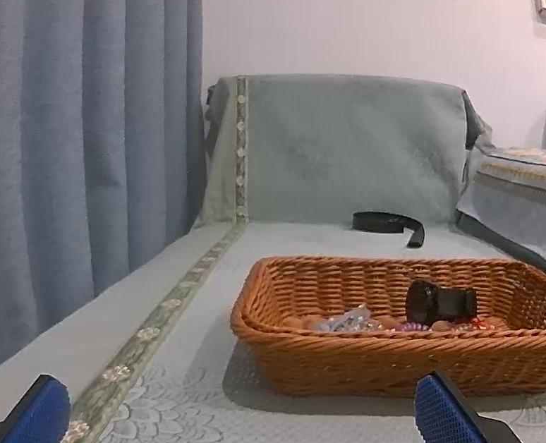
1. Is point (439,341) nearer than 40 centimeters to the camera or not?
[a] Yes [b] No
a
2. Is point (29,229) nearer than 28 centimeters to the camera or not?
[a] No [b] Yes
a
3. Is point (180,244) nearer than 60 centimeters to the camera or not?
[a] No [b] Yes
a
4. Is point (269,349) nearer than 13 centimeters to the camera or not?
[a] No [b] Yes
a
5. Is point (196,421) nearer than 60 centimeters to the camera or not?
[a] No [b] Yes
b
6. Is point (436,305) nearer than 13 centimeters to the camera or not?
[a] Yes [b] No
b
